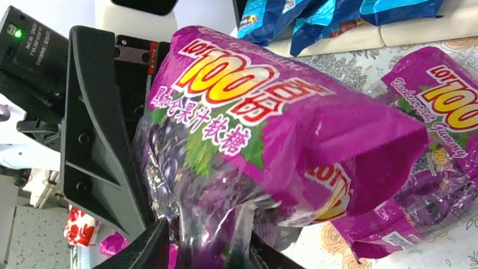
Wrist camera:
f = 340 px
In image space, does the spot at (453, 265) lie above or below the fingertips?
In the photo, the spot at (453, 265) is below the fingertips.
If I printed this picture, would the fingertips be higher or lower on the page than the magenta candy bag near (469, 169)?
The fingertips are lower in the picture.
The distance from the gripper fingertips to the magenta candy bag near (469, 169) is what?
Something like 20.9 cm.
